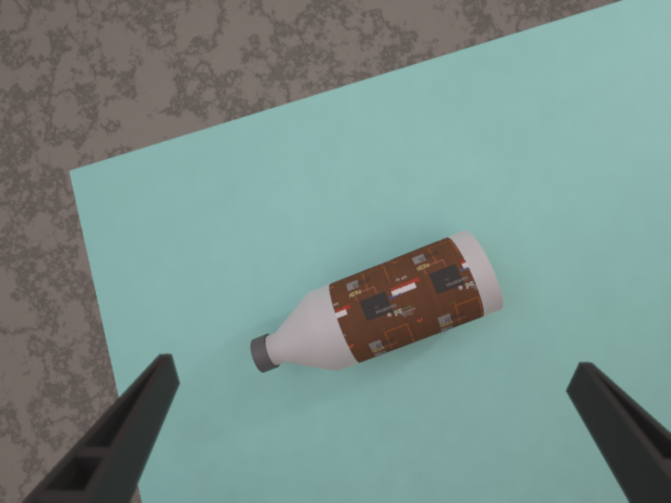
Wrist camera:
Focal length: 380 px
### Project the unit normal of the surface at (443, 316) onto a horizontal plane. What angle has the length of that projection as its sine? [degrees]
33

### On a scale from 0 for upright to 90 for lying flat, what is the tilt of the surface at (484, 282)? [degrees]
81

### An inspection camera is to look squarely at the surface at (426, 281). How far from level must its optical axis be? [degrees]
73

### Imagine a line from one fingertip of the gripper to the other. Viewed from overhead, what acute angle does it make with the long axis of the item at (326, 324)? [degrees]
23

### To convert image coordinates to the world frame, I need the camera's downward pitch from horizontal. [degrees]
83

